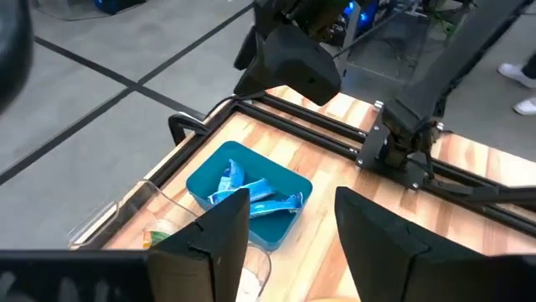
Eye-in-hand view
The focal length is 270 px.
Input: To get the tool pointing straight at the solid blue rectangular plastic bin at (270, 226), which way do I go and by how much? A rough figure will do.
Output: 0.01 metres left and 0.22 metres down.
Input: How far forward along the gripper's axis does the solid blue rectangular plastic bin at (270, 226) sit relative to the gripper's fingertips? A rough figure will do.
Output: 0.30 metres.
